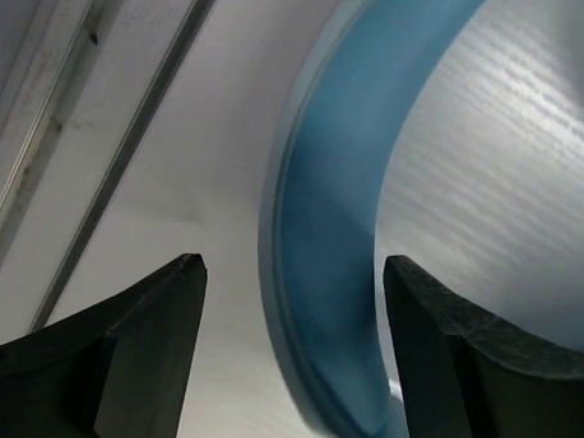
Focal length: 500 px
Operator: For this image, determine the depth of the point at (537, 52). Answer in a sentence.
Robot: The point at (537, 52) lies at roughly 14.3 centimeters from the camera.
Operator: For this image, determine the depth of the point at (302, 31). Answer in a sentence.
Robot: The point at (302, 31) lies at roughly 14.6 centimeters from the camera.
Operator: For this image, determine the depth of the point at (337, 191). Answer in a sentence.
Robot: The point at (337, 191) lies at roughly 14.8 centimeters from the camera.
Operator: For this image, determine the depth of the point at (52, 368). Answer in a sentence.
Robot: The point at (52, 368) lies at roughly 6.9 centimeters from the camera.
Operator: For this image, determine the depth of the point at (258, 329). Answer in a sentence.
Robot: The point at (258, 329) lies at roughly 17.7 centimeters from the camera.
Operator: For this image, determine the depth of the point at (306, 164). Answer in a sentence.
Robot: The point at (306, 164) lies at roughly 14.2 centimeters from the camera.
